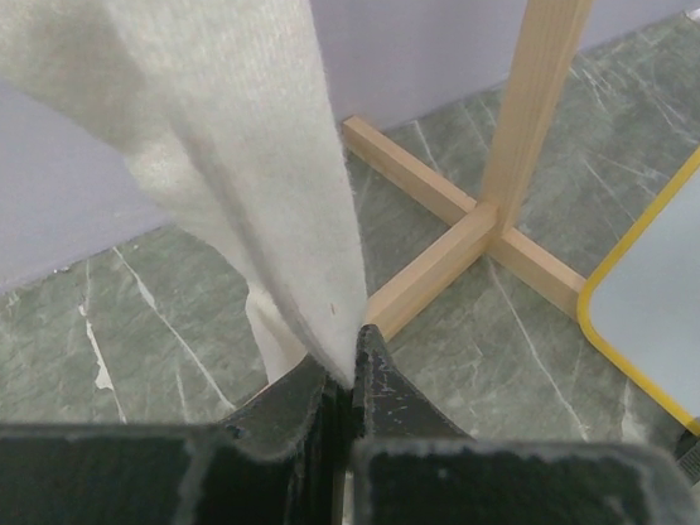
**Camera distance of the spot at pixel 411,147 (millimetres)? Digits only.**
420

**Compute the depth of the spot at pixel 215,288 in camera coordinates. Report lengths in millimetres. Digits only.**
348

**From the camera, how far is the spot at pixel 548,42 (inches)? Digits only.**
9.2

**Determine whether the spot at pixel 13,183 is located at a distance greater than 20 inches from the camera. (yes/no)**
no

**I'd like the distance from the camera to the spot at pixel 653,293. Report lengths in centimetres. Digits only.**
27.2

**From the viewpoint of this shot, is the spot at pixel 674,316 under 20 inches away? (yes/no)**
yes

